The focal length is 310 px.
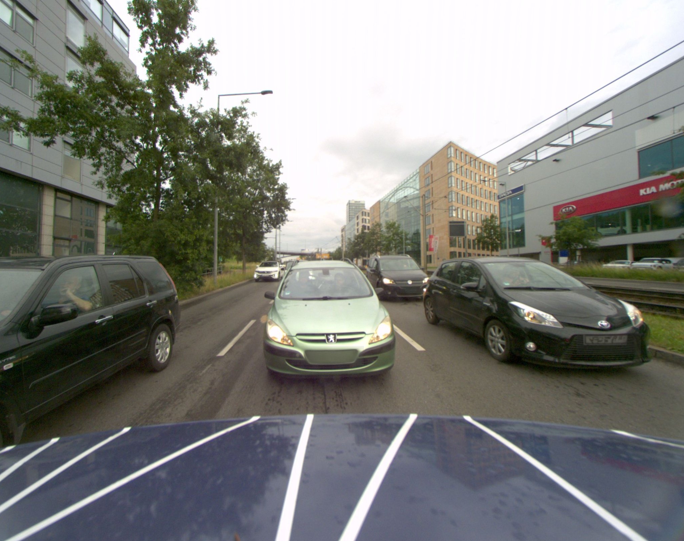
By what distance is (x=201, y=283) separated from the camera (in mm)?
13043

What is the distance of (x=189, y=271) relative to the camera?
12.0 meters

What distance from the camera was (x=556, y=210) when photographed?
45079 millimetres

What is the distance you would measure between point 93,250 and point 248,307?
20549mm

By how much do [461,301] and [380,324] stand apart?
2.25 meters

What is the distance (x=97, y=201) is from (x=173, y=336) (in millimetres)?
25700

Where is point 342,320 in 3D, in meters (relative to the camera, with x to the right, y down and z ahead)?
(-0.02, 0.64, 3.98)

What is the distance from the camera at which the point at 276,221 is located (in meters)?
27.4

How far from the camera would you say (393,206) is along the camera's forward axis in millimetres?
32123

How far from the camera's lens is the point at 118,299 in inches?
136

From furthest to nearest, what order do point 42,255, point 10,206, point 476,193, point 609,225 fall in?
point 476,193 → point 609,225 → point 42,255 → point 10,206

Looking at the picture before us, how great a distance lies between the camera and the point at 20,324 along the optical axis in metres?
2.72

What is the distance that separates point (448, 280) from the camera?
6544 millimetres

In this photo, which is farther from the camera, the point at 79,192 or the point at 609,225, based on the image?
the point at 609,225

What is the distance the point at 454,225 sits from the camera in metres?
47.6

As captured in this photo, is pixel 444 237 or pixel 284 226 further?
pixel 444 237

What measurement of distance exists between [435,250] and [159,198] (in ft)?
222

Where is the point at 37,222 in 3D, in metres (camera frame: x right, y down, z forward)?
(-19.77, -3.12, 17.75)

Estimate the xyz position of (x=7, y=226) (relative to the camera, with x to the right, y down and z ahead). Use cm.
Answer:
(-1973, -260, 1598)

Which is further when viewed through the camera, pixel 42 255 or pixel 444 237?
pixel 444 237

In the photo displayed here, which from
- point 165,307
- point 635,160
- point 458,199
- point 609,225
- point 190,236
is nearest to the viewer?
point 165,307

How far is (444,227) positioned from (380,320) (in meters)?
75.8

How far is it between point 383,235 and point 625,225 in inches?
1713
